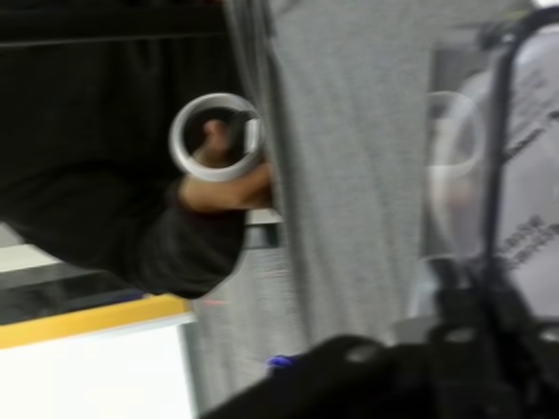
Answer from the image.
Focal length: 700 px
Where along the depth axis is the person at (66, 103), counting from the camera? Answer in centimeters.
106.6 cm
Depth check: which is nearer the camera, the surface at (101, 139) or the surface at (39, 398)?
the surface at (101, 139)
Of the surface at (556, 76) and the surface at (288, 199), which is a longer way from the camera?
the surface at (288, 199)
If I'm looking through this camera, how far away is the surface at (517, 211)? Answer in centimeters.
18.5 cm
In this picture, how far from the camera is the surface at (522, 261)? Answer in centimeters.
18.9 cm
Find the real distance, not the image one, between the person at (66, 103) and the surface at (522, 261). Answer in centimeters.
96.9 cm
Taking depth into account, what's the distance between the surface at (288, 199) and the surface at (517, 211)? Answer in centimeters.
42.9 cm
